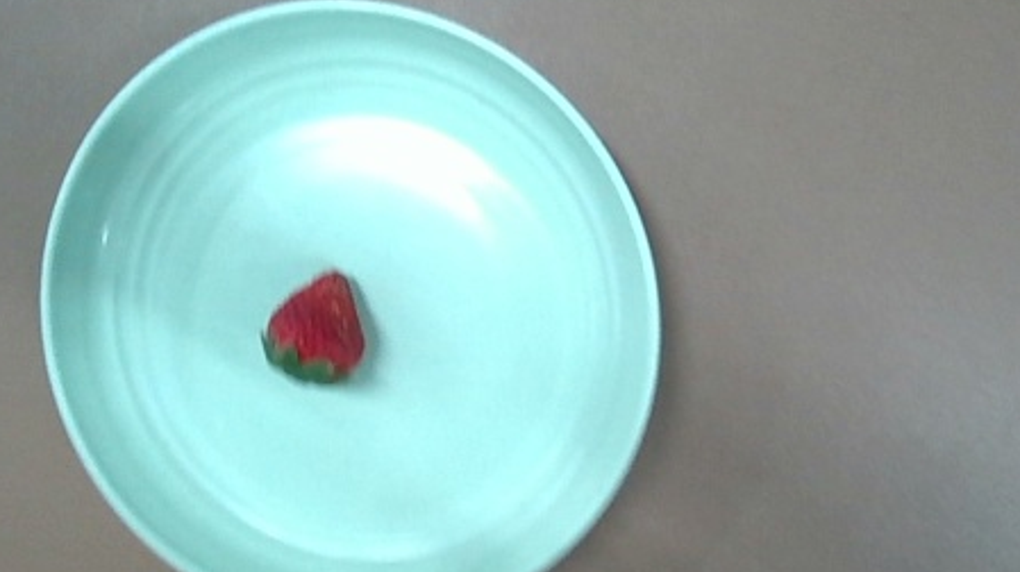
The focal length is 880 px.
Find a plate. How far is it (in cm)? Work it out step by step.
Location: (362, 137)
Endpoints: (42, 314), (657, 314)
Size in the image = 657 - 42 = 615 px
Actual size ≈ 19.5 cm
Distance from the camera = focal length · actual size / size in the image = 880 · 19.5 / 615 = 27.9 cm
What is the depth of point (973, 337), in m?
0.28
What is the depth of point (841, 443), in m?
0.29
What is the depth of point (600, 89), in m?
0.28
